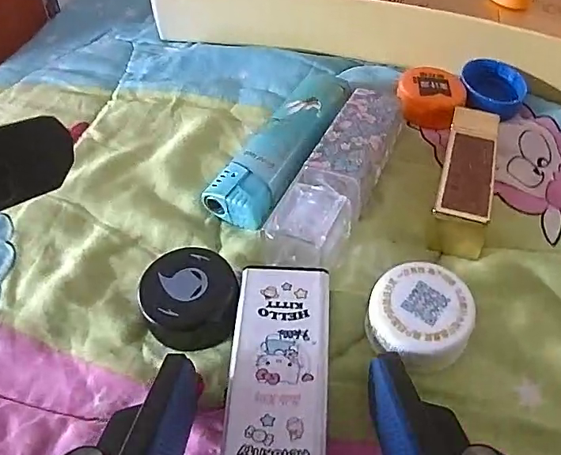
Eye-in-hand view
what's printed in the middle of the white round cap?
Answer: a QR code
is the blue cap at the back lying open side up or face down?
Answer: It's lying open side up.
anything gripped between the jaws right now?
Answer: nothing gripped, jaws are open
How much distance separates the camera from the black lid at (186,297), in millimeters? Digits only.
Answer: 132
Camera-to-spot at pixel (437,174) range, in millimeters? Digits only.
Answer: 174
